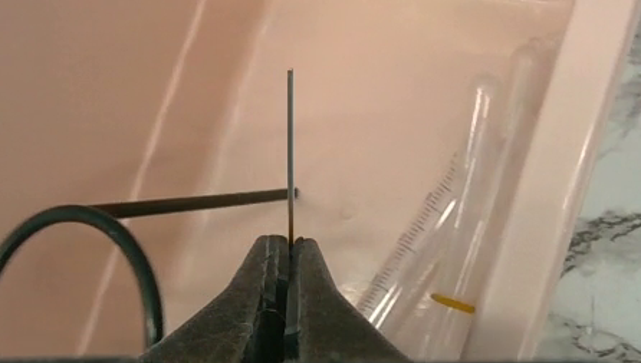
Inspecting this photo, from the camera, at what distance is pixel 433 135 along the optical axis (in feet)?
0.915

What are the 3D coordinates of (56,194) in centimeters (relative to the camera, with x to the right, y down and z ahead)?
(-11.0, 0.5, 25.9)

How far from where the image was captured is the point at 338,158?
29.8cm

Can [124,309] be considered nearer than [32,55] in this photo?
No

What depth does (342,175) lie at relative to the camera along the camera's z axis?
0.296 metres

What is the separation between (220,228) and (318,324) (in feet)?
0.769

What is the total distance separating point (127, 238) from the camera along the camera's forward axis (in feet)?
0.605

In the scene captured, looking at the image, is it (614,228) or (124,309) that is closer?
(614,228)

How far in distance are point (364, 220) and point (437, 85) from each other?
0.229ft

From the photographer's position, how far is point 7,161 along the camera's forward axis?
237 mm

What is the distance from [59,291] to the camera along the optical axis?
27.3cm

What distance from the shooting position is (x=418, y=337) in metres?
0.263

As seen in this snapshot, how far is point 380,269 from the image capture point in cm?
27.9

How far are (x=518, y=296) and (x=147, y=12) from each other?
0.710ft

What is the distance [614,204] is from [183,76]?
20.0 centimetres

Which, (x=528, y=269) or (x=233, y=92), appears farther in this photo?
(x=233, y=92)

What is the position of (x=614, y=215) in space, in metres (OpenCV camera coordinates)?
(0.116, 0.014, 0.246)
